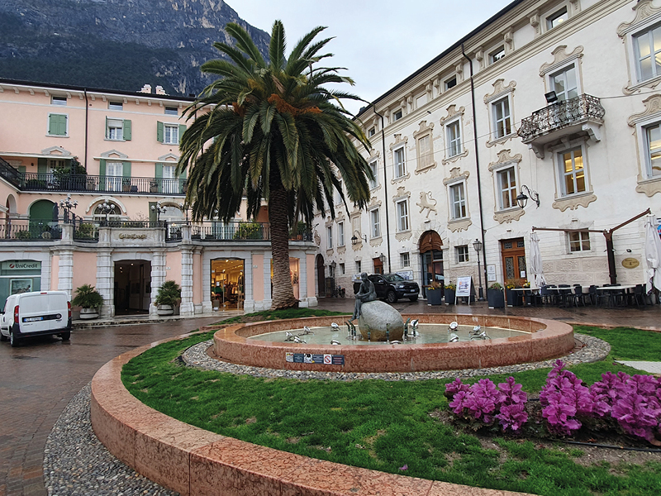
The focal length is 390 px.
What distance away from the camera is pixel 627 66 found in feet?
55.6

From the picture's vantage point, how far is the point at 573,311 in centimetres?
1552

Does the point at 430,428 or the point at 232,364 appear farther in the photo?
the point at 232,364

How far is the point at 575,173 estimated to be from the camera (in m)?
19.0

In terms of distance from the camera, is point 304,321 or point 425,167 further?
point 425,167

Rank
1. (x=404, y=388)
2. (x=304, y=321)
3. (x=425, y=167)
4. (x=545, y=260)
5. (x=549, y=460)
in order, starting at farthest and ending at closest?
(x=425, y=167) → (x=545, y=260) → (x=304, y=321) → (x=404, y=388) → (x=549, y=460)

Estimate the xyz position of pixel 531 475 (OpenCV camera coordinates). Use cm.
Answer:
(141, 160, 273)

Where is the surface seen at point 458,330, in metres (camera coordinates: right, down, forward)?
(3.17, 2.03, 9.59)

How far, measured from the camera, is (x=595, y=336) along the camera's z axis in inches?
333

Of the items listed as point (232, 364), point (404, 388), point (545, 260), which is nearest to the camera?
point (404, 388)

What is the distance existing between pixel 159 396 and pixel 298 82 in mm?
11483

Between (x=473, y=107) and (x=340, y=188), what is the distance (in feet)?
41.9

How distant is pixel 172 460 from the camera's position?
3074 millimetres

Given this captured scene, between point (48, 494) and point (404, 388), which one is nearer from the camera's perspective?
point (48, 494)

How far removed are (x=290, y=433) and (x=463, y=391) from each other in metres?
1.73

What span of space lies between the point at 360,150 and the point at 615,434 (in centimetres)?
3478

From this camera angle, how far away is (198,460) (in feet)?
9.42

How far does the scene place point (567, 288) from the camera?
58.9 ft

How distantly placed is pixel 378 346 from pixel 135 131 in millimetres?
32516

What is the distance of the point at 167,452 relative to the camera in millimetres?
3117

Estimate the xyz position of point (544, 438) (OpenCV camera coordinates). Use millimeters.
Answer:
(1868, 1666, 3396)

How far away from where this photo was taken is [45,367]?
937 centimetres

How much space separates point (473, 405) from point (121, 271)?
1295 inches
